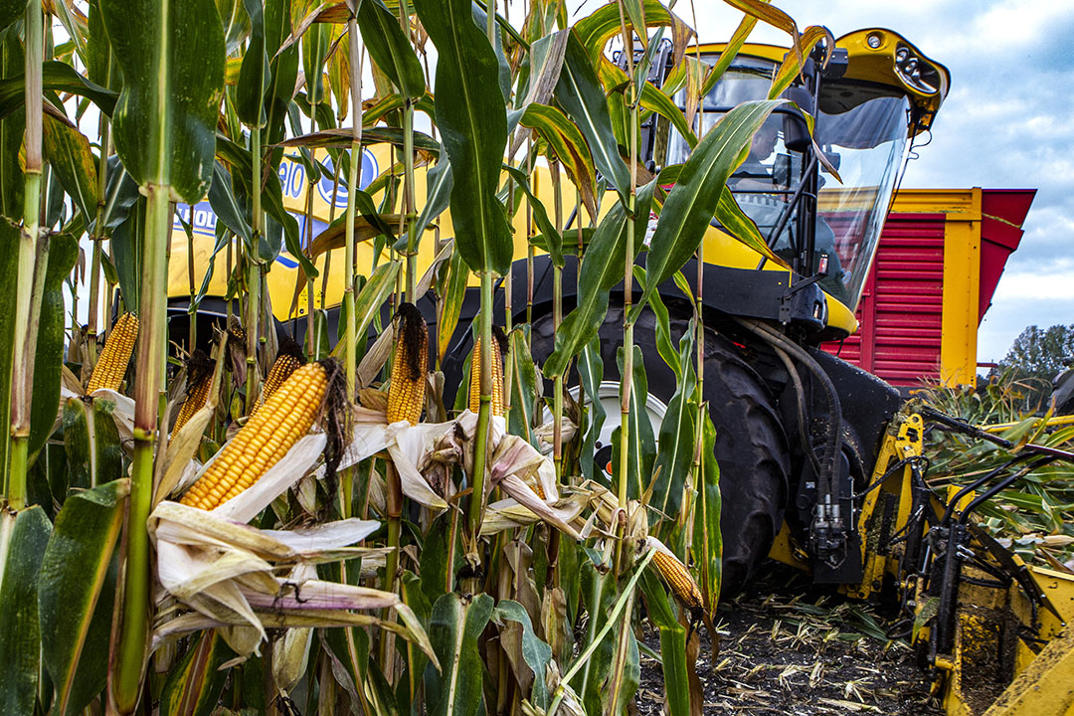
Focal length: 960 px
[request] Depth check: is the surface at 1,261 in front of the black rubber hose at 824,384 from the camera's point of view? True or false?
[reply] true
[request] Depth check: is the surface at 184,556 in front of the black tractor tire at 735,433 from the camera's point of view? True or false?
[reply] true
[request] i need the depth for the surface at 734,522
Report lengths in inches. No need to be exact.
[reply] 190 inches
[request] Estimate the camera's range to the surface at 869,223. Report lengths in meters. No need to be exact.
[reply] 6.53 meters
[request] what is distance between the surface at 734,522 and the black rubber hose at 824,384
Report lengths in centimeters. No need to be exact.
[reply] 84 centimeters
